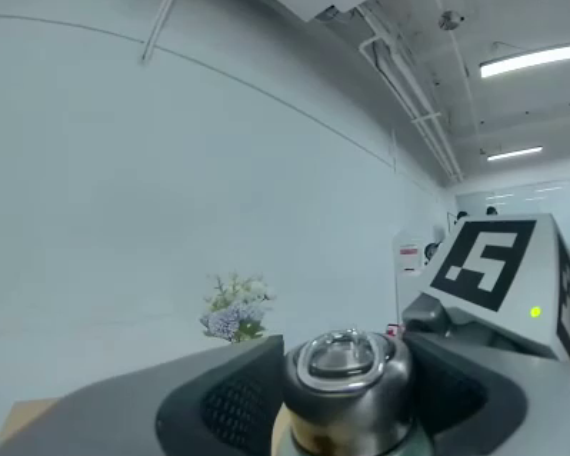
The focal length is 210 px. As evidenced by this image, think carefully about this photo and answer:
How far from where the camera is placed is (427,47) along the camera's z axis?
191.3cm

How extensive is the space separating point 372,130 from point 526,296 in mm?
2568

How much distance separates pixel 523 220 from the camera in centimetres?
6.9

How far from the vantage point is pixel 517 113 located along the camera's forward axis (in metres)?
2.475

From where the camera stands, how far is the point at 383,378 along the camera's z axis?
6.2 cm

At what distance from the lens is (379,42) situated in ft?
4.880

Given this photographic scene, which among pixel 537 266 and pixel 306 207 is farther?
pixel 306 207

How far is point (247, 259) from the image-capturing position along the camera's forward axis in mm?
1097

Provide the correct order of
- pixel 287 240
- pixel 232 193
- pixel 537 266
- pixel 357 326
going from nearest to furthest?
1. pixel 537 266
2. pixel 232 193
3. pixel 287 240
4. pixel 357 326

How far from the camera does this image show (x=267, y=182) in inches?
48.50

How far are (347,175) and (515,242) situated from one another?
70.92 inches

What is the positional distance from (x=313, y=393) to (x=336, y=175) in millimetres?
1704

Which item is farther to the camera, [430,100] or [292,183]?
[430,100]

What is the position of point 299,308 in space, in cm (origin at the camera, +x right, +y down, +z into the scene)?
(7.3, 48.0, 125.7)

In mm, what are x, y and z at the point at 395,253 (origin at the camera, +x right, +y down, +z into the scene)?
(1223, 297, 2195)

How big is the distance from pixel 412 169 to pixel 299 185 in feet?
8.435

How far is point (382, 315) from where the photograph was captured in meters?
1.874

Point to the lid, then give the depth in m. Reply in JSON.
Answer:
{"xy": [343, 379], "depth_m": 0.067}
